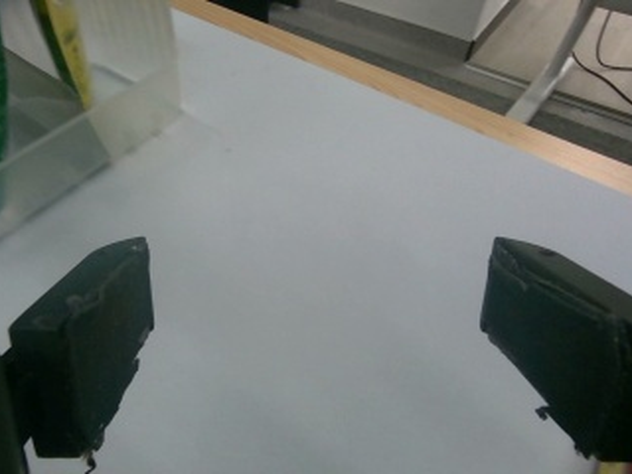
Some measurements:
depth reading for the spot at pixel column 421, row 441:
8 inches
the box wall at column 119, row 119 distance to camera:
11 inches
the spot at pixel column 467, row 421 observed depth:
8 inches
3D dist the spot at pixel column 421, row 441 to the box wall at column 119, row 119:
10 inches
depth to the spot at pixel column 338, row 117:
13 inches
